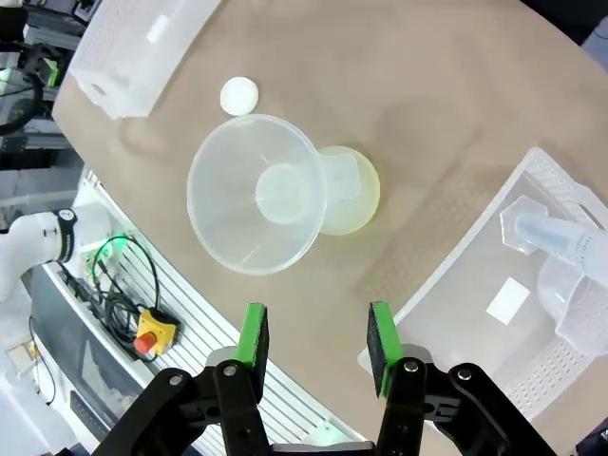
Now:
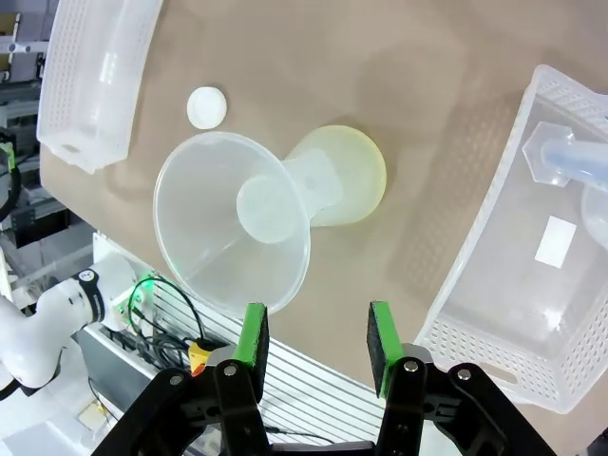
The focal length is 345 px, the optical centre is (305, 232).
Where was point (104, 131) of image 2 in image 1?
[138, 85]
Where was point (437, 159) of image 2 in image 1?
[425, 202]
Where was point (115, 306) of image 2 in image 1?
[83, 252]
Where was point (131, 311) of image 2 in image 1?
[96, 262]
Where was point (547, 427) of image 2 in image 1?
out of view
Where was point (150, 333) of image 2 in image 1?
[107, 289]
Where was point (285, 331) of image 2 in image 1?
[244, 317]
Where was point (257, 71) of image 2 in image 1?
[295, 80]
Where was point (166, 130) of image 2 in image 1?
[194, 104]
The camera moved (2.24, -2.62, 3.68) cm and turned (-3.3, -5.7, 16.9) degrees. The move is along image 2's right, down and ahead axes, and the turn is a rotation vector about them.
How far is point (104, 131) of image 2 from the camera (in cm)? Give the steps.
Match in image 1: (138, 85)
Lens distortion: too large to triangulate
Depth ≈ 40.7 cm
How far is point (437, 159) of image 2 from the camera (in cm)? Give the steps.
Match in image 1: (425, 202)
Lens distortion: too large to triangulate
Depth ≈ 32.1 cm
